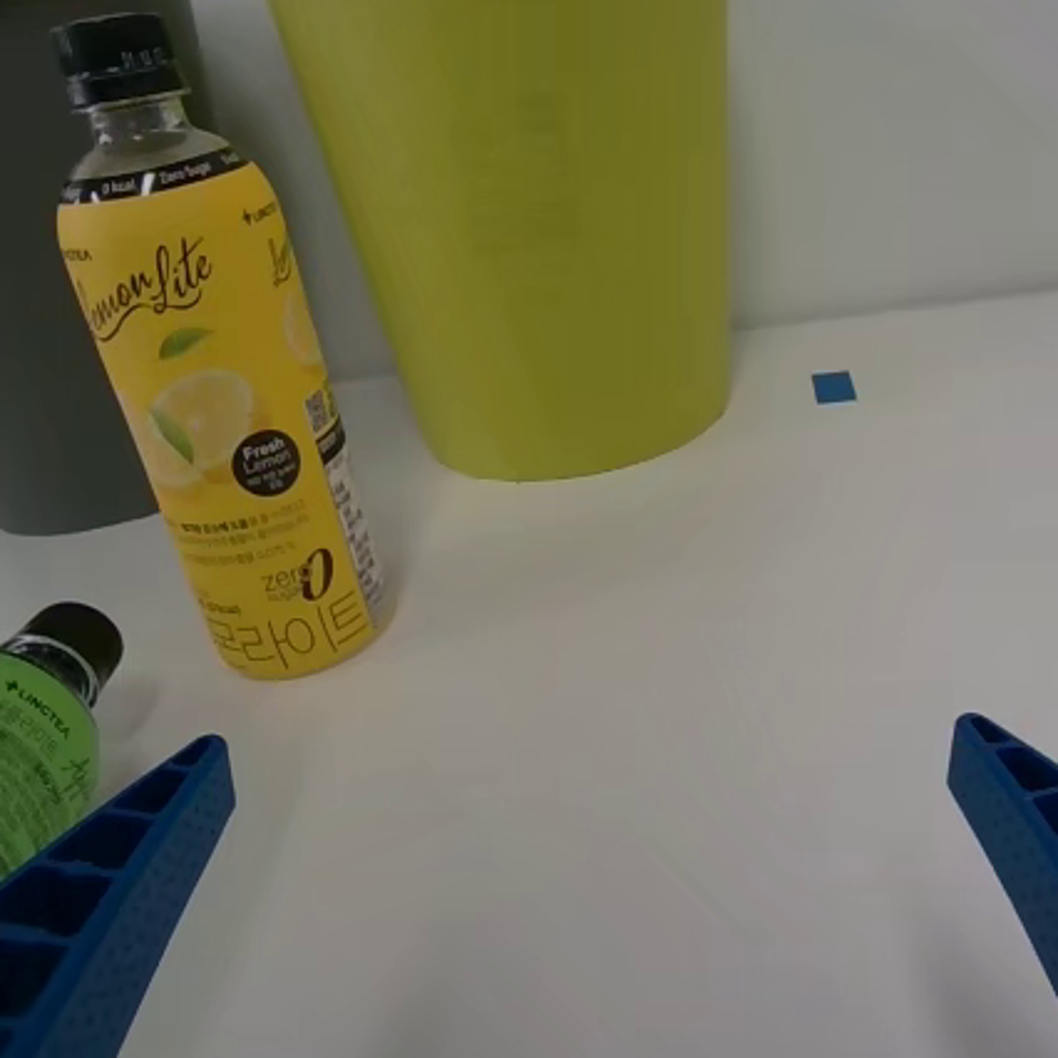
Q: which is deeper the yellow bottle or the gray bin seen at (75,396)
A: the gray bin
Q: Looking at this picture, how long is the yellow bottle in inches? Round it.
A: 8 inches
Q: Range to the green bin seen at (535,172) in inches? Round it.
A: 15 inches
